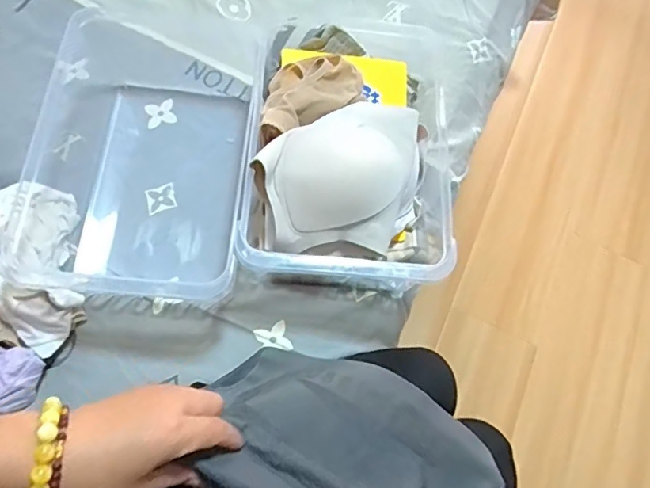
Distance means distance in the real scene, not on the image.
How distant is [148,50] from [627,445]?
114.1 cm

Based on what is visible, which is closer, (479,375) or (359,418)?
(359,418)

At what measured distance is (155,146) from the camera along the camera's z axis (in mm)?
695

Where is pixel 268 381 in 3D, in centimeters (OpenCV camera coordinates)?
(-6.0, 14.6, 55.6)

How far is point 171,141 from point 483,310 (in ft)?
2.469

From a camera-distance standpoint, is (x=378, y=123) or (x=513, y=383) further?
(x=513, y=383)

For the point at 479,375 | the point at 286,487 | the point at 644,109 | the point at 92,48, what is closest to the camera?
the point at 286,487

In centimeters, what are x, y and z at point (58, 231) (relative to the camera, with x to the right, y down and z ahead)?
(-30.7, -1.4, 60.4)

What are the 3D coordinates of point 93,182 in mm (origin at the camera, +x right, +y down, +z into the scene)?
(-291, -77, 659)

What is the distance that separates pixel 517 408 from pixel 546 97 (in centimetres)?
78.8

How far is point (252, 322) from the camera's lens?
24.05 inches

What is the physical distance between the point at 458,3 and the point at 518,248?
0.589m

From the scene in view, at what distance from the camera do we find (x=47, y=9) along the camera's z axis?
2.453ft

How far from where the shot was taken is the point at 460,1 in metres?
0.816

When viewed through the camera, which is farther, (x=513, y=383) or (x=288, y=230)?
(x=513, y=383)

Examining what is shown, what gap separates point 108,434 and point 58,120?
0.473m

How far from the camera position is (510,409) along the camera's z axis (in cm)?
104.0

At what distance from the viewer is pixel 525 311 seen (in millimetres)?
1139

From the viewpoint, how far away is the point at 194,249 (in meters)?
0.645

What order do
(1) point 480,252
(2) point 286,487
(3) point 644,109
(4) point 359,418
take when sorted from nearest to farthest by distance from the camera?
(2) point 286,487 → (4) point 359,418 → (1) point 480,252 → (3) point 644,109

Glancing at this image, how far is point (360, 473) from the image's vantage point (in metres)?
0.481

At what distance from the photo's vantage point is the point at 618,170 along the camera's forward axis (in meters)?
1.320

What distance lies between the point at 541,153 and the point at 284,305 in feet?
3.082
